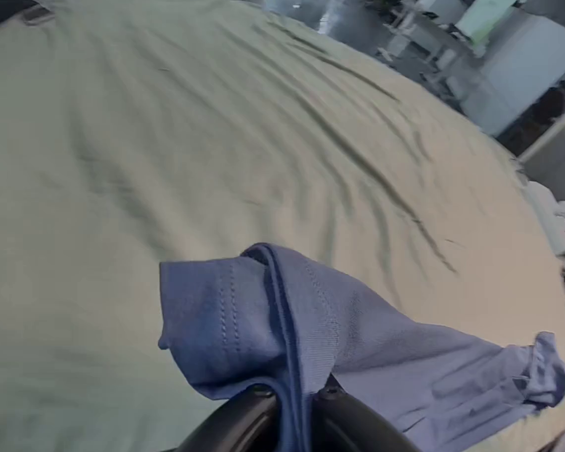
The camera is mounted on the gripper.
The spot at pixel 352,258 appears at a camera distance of 0.318 metres.
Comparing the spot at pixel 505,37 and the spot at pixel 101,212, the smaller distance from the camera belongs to the spot at pixel 101,212.
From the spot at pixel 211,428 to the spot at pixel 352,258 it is 0.274 metres.
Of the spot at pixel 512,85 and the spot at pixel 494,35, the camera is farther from the spot at pixel 494,35.
